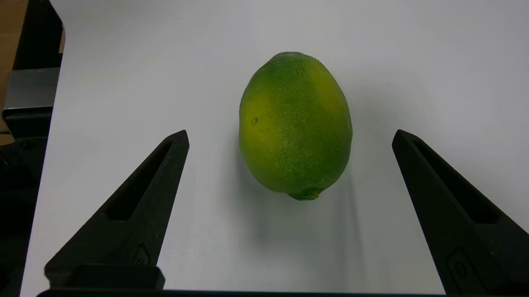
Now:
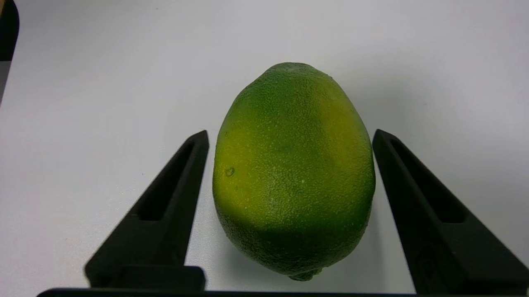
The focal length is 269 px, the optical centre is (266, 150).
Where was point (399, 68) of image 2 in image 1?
[370, 58]
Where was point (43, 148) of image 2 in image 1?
[91, 129]
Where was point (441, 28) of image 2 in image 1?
[400, 28]
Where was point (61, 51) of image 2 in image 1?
[101, 54]
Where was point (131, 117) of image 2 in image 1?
[162, 103]
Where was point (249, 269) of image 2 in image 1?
[262, 212]
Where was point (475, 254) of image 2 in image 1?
on the gripper
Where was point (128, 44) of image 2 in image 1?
[156, 46]
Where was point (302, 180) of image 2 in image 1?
[304, 119]
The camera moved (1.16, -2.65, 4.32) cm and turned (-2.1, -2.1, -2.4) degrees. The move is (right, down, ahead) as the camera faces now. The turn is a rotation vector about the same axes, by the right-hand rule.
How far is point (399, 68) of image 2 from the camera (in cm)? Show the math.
In image 1: (370, 58)
Lens distortion: small
Without the rotation = (370, 58) rotated by (2.1, 2.1, 2.4) degrees = (387, 50)
Shift in y = 50 - 68 = -18 px
Pixels from centre = 50 - 150 = -100 px
Depth = (focal length * move down - pixels from centre * move ahead) / shift = (269 * (-2.65) - (-100) * 4.32) / (-18) = (-712.85 - (-432)) / (-18) = -280.85 / (-18) = 15.6 cm
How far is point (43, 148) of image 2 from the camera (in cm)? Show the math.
In image 1: (91, 129)
Lens distortion: small
Without the rotation = (91, 129) rotated by (2.1, 2.1, 2.4) degrees = (105, 113)
Shift in x = 105 - 43 = 62 px
Pixels from centre = 105 - 266 = -161 px
Depth = (focal length * move right - pixels from centre * move ahead) / shift = (269 * 1.16 - (-161) * 4.32) / 62 = (312.04 - (-695.52)) / 62 = 1007.56 / 62 = 16.3 cm
